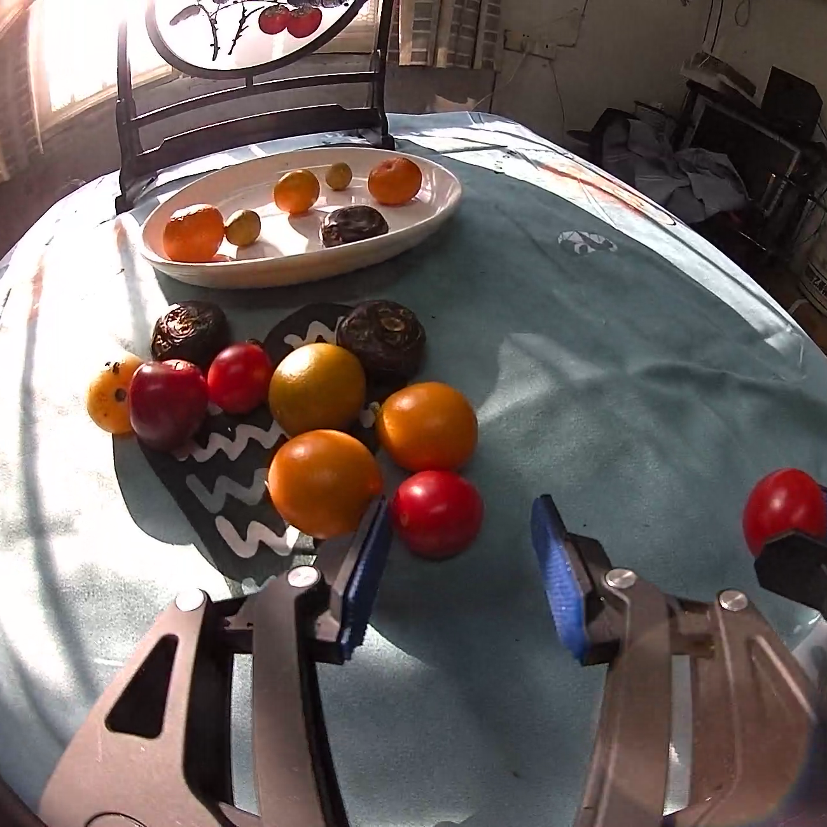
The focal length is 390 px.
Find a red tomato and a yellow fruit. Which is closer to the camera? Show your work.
Red tomato: at (437, 509), depth ~ 11.7 cm
Yellow fruit: at (317, 389), depth ~ 13.8 cm
Compare the depths: 11.7 < 13.8
Closer: red tomato
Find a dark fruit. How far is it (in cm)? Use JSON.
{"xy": [165, 392], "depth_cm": 12.5}
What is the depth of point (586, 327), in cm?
23.0
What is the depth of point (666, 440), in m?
0.17
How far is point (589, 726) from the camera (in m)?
0.09
